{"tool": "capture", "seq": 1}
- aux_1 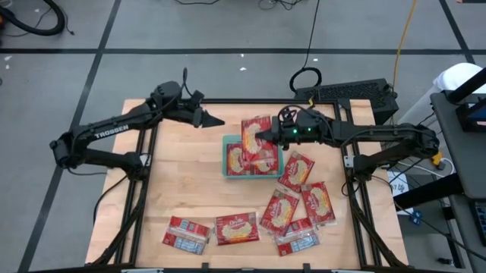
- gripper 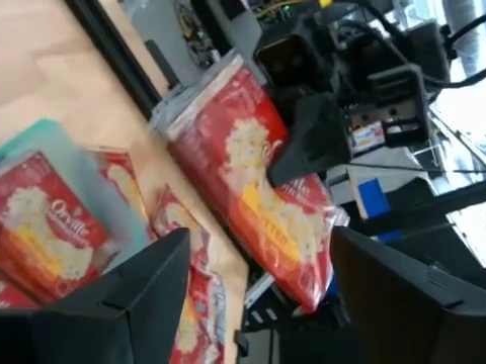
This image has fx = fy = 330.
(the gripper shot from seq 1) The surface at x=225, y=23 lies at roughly 89.9 centimetres from the camera.
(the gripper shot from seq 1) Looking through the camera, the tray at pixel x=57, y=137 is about 35.9 centimetres away.
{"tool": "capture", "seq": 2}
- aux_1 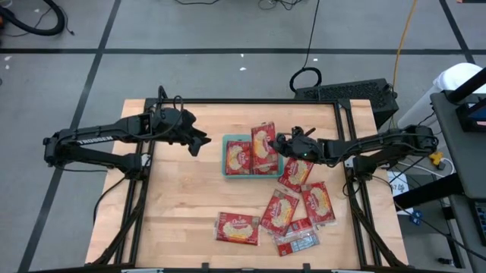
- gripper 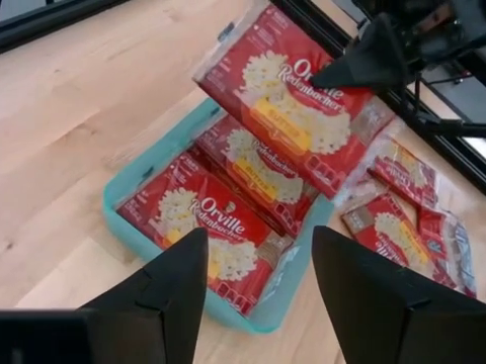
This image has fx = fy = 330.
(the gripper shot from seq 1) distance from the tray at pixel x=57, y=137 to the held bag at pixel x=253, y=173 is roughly 27.2 centimetres
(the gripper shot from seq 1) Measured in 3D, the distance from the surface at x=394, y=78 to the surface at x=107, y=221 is 35.0 centimetres.
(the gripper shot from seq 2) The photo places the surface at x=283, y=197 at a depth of 38.0 centimetres.
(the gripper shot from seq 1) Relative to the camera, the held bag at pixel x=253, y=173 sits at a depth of 19.7 centimetres.
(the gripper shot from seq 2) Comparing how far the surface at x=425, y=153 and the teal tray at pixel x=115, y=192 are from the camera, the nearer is the teal tray at pixel x=115, y=192.
